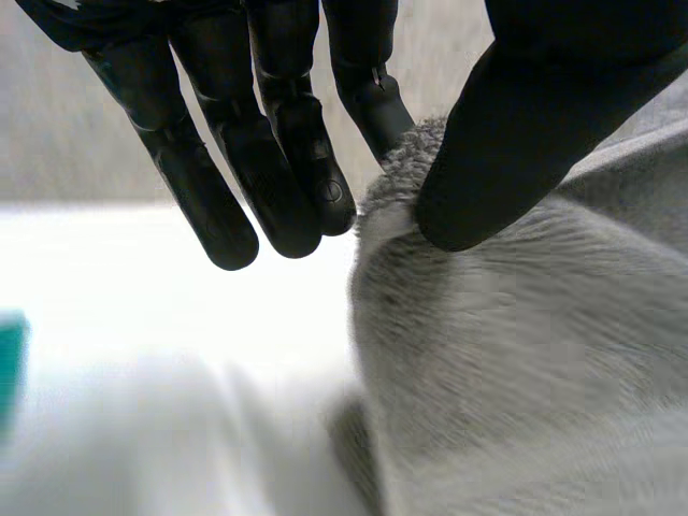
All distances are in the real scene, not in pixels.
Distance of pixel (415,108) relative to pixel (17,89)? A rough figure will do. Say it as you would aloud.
twenty-one inches
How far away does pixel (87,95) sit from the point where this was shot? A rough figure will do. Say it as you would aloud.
nineteen inches
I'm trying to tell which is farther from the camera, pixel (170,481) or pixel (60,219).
pixel (60,219)
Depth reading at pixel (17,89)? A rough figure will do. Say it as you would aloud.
eighteen inches
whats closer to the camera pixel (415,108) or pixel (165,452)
pixel (165,452)
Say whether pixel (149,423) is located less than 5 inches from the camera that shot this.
no
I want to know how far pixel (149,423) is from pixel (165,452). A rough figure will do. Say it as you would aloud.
one inch
